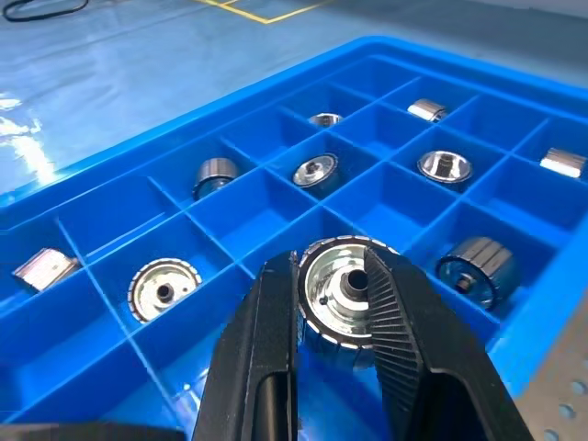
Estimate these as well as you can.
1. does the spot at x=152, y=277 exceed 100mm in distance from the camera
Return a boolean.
true
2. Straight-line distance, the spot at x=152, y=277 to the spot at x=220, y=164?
83mm
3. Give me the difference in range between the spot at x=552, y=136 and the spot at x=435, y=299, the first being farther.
157mm
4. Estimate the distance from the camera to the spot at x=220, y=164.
229mm
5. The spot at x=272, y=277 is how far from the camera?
81mm
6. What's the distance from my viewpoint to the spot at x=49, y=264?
180mm
